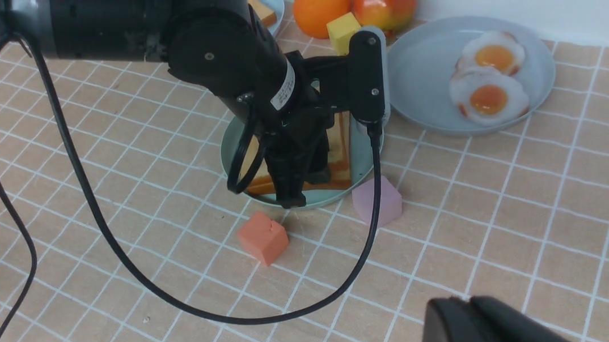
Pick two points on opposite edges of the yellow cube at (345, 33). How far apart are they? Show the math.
Real size ≈ 4.0 cm
Endpoints: (331, 41), (360, 27)
Size in pixels = sqrt((360 - 331)^2 + (41 - 27)^2) = 32 px
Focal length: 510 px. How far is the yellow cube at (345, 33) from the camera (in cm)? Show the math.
Depth = focal length * real size / size in pixels = 510 * 4.0 / 32 = 63.8 cm
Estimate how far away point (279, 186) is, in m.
0.439
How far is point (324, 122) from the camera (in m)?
0.439
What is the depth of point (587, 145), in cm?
52.6
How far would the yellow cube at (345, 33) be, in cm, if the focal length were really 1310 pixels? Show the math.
Depth = focal length * real size / size in pixels = 1310 * 4.0 / 32 = 163.8 cm
